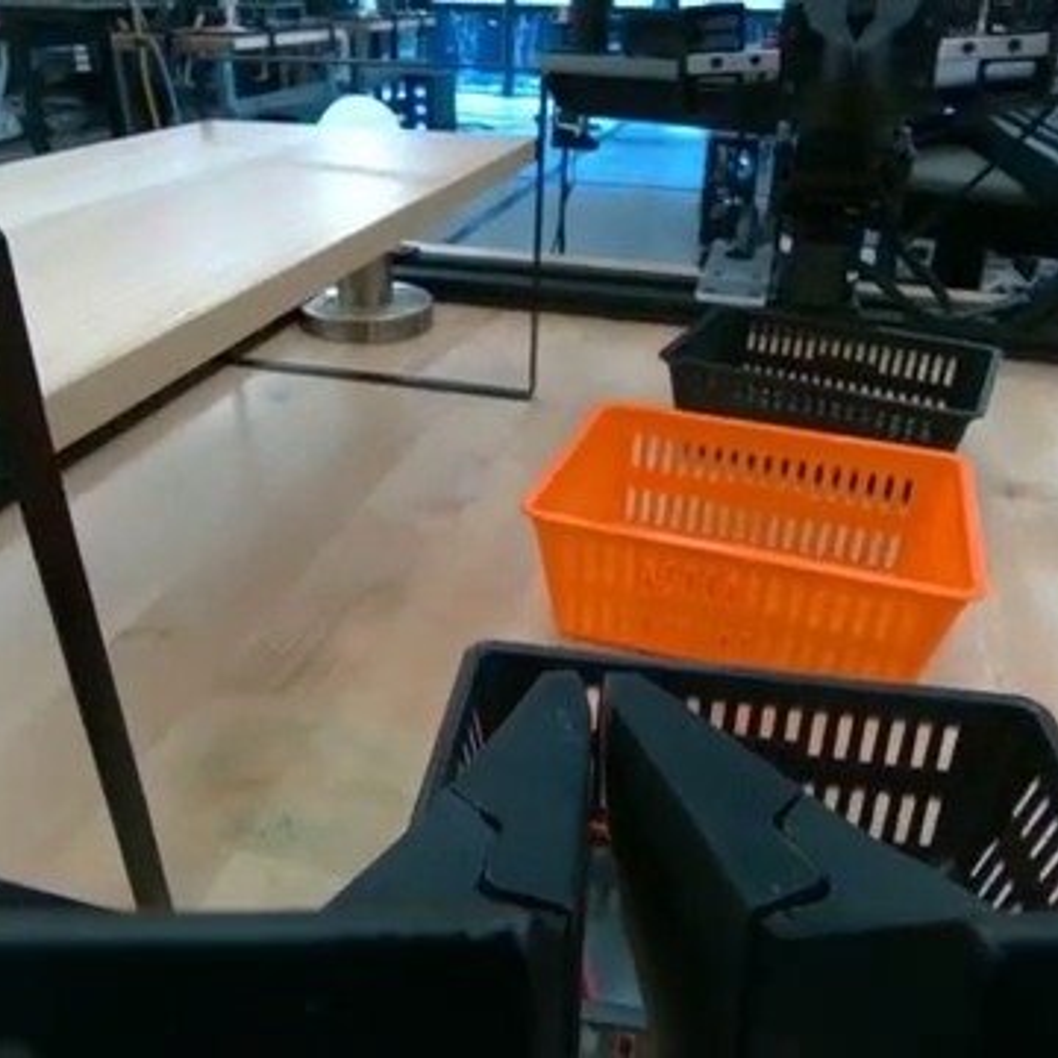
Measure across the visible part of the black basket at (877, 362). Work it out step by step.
Physical size ≈ 16.6 cm
Edge pixels: (666, 350), (985, 399)
Size in the image = √((985 - 666)² + (399 - 350)²) = 323 px
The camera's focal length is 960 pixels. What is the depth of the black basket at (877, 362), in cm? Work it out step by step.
Distance = focal length · physical size / size in the image = 960 · 16.6 / 323 = 49.3 cm
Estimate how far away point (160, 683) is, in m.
0.342
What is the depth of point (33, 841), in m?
0.277
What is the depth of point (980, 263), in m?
0.909
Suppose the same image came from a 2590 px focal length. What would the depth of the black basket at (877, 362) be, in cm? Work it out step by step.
Distance = focal length · physical size / size in the image = 2590 · 16.6 / 323 = 133.1 cm
